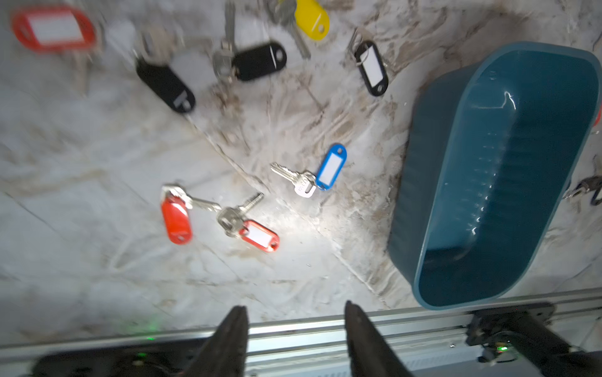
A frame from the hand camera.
Question: Which way does the teal storage box @ (504, 115) travel if it's shoved inward, toward the photo's middle, right or left?
Answer: Left.

Question: From the camera's viewpoint, should the red-tagged key @ (256, 234) be moved right or left to close the sideways gap to the orange-red tag @ (51, 29)?
Answer: Left.

Question: Suppose a robot drags the orange-red tag @ (51, 29) a little to the right. Relative to the image, is that away from the centre or toward the centre?
Answer: Toward the centre.

Question: A crop window starts centred on the image; to bring it closer to the teal storage box @ (504, 115), should it slide left or right?
Answer: Right.

Question: With y growing downward, would a filter keeping objects whose y is smaller than the y of the red-tagged key @ (256, 234) keep the blue-tagged key @ (335, 159)?
Answer: Yes.

